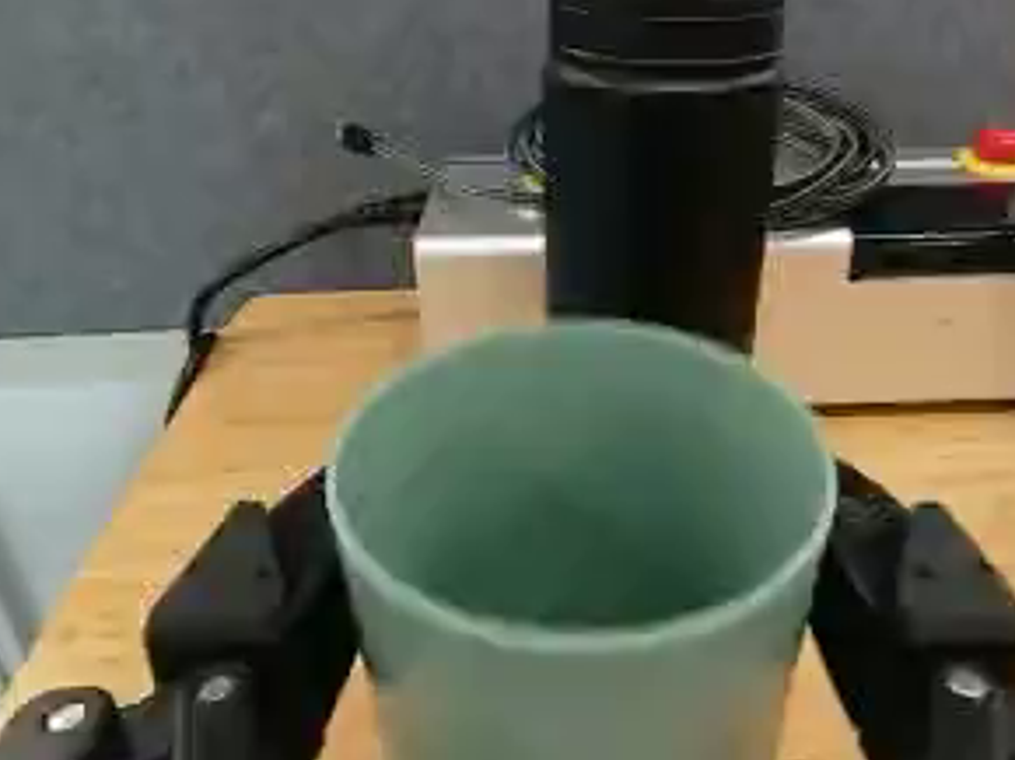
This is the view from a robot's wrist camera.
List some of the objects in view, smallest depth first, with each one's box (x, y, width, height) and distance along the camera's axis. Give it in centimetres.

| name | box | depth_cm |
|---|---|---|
| black coiled cable | [508, 81, 388, 150] | 40.0 |
| black coiled cable | [164, 189, 263, 231] | 48.8 |

